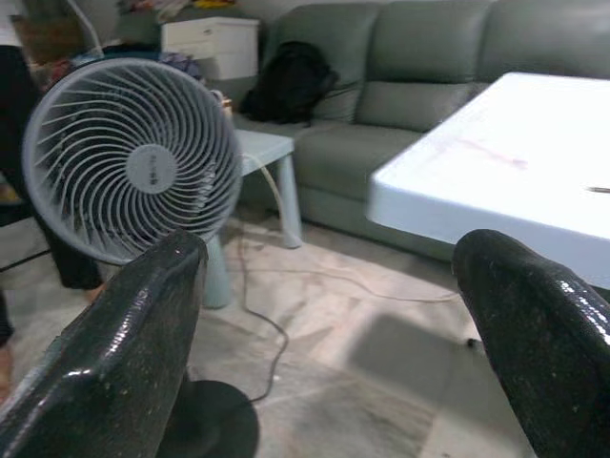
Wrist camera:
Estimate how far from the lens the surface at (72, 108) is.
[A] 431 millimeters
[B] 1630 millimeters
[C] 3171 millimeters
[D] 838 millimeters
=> A
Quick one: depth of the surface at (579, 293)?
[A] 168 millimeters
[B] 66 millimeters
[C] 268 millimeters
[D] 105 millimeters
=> B
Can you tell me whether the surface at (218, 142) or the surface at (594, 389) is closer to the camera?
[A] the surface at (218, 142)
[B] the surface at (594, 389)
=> B
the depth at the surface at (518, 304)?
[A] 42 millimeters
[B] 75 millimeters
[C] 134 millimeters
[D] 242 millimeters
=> B
